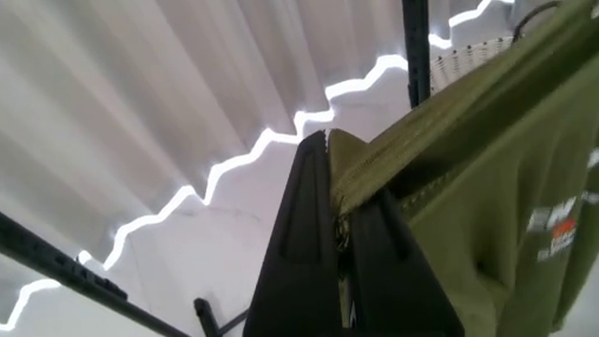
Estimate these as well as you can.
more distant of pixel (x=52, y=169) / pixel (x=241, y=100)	pixel (x=241, y=100)
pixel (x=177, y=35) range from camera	3.7 ft
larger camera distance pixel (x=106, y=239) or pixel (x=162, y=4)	pixel (x=106, y=239)
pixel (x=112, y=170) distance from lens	4.2 ft
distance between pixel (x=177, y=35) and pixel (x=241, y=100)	1.1 ft
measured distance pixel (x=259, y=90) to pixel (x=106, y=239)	2.6 ft
